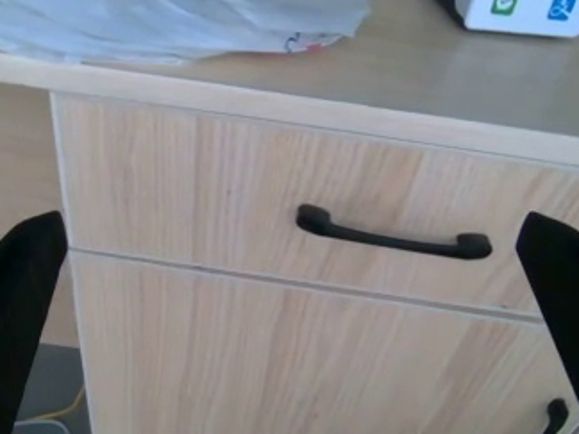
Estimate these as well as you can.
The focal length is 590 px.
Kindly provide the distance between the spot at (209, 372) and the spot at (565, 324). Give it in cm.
36.6 centimeters
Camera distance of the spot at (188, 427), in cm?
51.2 centimeters
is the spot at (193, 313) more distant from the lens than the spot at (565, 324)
yes
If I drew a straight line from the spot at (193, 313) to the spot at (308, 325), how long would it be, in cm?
8.0 centimeters
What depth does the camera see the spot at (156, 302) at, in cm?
39.8 centimeters
